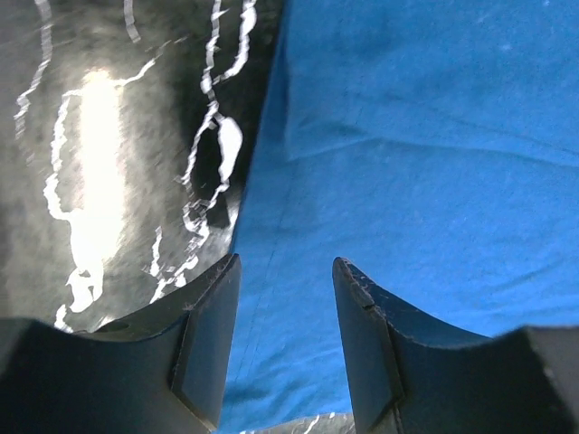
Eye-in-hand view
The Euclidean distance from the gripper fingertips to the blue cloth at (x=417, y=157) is 8.3 cm.
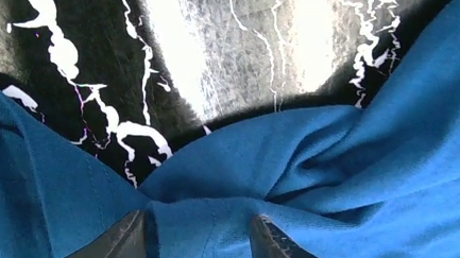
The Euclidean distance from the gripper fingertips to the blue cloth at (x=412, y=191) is 8.3 cm.
